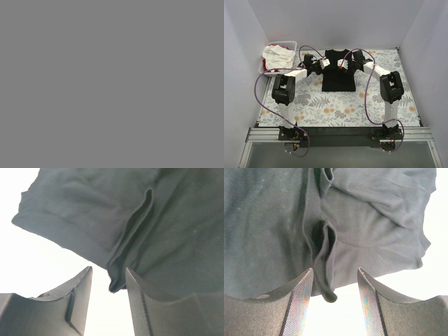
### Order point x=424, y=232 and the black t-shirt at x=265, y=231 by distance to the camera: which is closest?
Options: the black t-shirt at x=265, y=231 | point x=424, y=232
the black t-shirt at x=265, y=231

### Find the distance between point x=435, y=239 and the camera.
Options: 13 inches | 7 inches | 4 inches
13 inches

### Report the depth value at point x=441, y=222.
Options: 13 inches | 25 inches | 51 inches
13 inches

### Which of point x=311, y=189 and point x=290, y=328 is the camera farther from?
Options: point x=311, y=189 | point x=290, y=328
point x=311, y=189

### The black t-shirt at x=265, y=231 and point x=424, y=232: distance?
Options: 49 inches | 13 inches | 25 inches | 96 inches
13 inches

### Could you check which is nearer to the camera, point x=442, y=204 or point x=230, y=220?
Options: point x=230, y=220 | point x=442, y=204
point x=230, y=220

